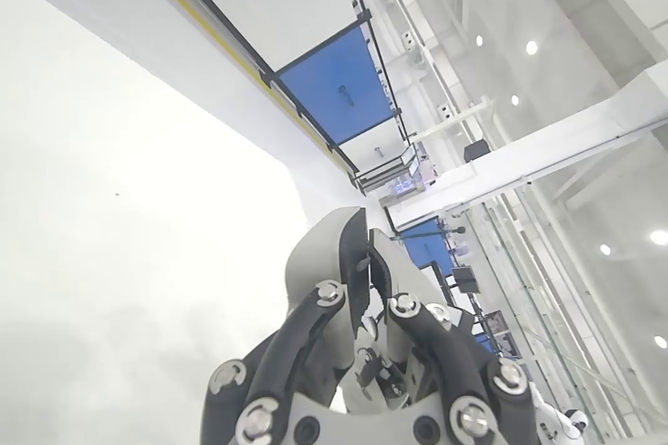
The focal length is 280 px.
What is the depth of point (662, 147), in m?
2.619
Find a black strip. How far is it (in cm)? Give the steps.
Position in the image: (364, 16)
Endpoints: (273, 78), (370, 13)
Span in the image = √((370 - 273)² + (78 - 13)²) = 117 px
Real span ≈ 92.4 cm
Depth = focal length × real span / span in the image = 280 × 92.4 / 117 = 221.1 cm
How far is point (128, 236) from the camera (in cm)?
27.8
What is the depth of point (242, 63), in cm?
222.1
